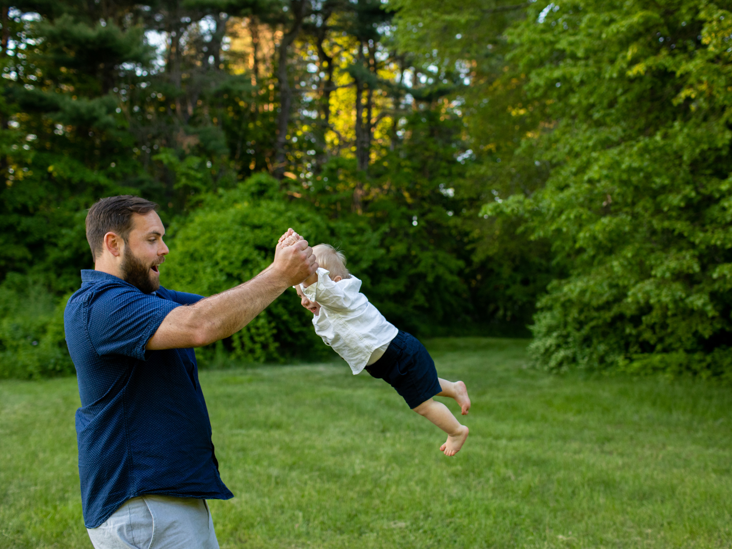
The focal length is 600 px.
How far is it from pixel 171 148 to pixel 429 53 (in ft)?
31.5

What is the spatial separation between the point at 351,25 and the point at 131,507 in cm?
2318

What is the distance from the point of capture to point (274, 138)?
24.0 metres

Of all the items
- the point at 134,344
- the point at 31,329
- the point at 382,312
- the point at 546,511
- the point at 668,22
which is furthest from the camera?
the point at 382,312

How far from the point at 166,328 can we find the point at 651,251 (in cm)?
961

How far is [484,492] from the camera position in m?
5.48

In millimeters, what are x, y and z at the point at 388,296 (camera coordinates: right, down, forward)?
(894, 870, 23334)

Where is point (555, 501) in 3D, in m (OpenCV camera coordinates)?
(1.68, 2.01, 5.28)

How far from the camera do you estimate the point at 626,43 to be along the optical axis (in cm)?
969

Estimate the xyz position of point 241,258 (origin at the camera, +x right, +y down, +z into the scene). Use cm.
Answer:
(-290, -38, 1412)

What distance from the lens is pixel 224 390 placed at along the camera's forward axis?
34.7 feet

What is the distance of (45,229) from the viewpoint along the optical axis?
16.7 metres

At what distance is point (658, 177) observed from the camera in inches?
348

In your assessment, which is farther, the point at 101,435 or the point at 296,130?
the point at 296,130

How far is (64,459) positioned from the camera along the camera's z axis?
21.4 ft

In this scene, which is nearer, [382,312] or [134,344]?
[134,344]

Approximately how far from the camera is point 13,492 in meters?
5.45

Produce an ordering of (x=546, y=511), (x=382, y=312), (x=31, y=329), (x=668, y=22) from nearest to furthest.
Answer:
(x=546, y=511)
(x=668, y=22)
(x=31, y=329)
(x=382, y=312)

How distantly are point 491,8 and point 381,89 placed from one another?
402 inches

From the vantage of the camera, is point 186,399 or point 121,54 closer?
point 186,399

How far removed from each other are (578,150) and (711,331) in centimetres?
383

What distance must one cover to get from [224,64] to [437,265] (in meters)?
12.0

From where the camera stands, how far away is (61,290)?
16.9m
